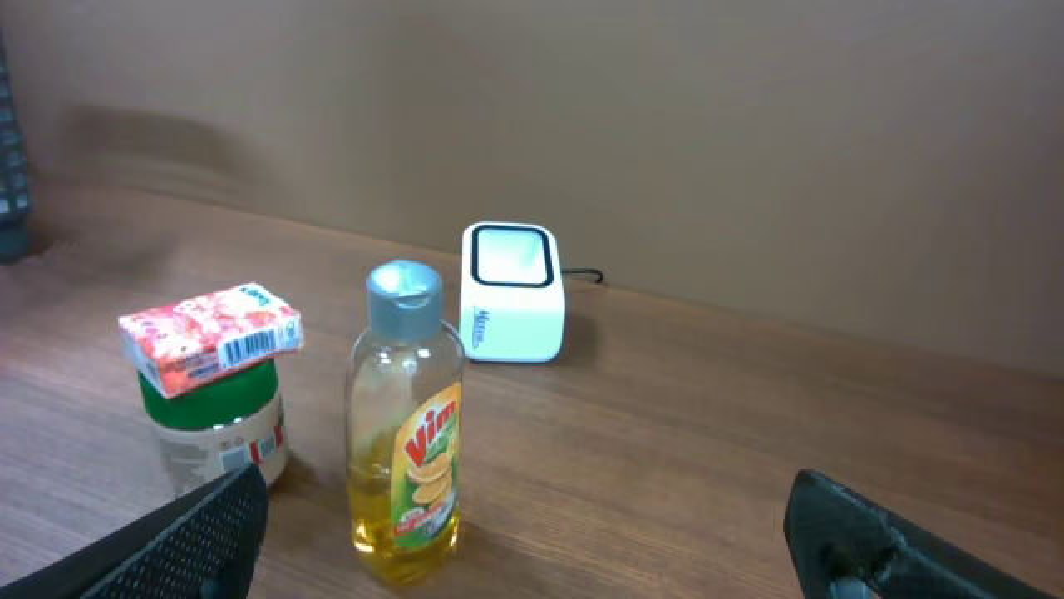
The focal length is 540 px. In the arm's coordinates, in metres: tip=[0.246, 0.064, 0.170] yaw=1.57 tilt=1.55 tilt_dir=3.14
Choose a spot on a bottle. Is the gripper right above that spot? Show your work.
Bottle: pixel (408, 356)
Spot straight below the gripper: below the image
Error right in the image ≈ -0.046 m
Error up in the image ≈ 0.124 m
Image right, in the arm's axes = (cos(yaw), sin(yaw)) = (cos(1.57), sin(1.57)) = (0.001, 1.000)
Image up, in the arm's axes = (-sin(yaw), cos(yaw)) = (-1.000, 0.001)
Move = error right * image right + error up * image up = -0.046 * (0.001, 1.000) + 0.124 * (-1.000, 0.001) = (-0.124, -0.046) m
Target = tip + move = (0.246, 0.064) + (-0.124, -0.046) = (0.122, 0.018) m
Distance to move = sqrt((-0.124)^2 + (-0.046)^2) = 0.132 m
Lined up (within 0.02 m)? 0.132 >= 0.02, so no
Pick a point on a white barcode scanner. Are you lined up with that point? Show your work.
White barcode scanner: pixel (511, 325)
Spot straight below the gripper: below the image
Error right in the image ≈ -0.001 m
Error up in the image ≈ 0.330 m
Image right, in the arm's axes = (cos(yaw), sin(yaw)) = (cos(1.57), sin(1.57)) = (0.001, 1.000)
Image up, in the arm's axes = (-sin(yaw), cos(yaw)) = (-1.000, 0.001)
Move = error right * image right + error up * image up = -0.001 * (0.001, 1.000) + 0.330 * (-1.000, 0.001) = (-0.330, -0.001) m
Target = tip + move = (0.246, 0.064) + (-0.330, -0.001) = (-0.084, 0.063) m
Distance to move = sqrt((-0.330)^2 + (-0.001)^2) = 0.330 m
Lined up (within 0.02 m)? 0.330 >= 0.02, so no
